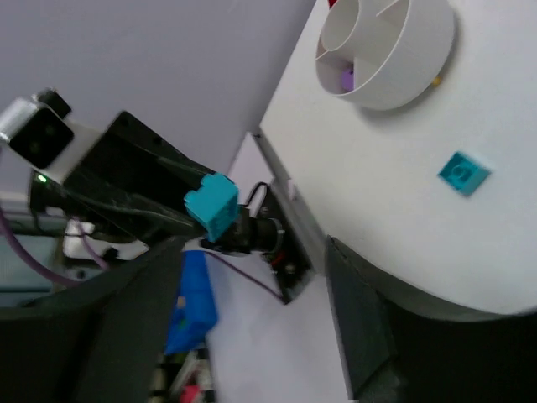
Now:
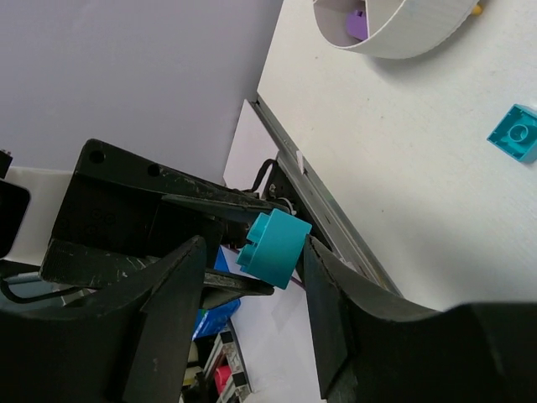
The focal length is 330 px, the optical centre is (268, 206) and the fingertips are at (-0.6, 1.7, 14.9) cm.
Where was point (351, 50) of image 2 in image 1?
[342, 98]
